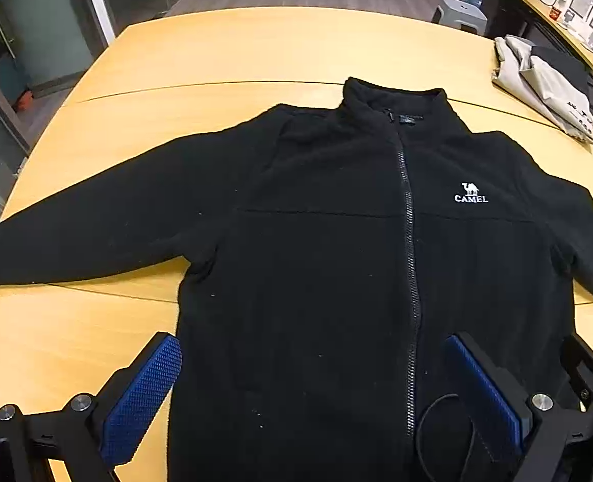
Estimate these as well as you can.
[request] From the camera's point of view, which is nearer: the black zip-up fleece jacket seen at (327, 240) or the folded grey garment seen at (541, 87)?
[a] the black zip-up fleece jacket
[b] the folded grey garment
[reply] [a]
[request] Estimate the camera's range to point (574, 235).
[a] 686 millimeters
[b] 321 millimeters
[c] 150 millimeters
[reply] [b]
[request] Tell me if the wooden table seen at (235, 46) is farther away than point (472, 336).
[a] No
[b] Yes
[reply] [b]
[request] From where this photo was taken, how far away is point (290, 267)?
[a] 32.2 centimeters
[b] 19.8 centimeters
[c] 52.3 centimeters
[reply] [a]
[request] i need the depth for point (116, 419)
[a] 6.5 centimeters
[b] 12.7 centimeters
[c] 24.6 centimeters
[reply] [a]
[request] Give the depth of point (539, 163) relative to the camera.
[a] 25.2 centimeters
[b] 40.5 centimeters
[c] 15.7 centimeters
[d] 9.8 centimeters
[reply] [b]
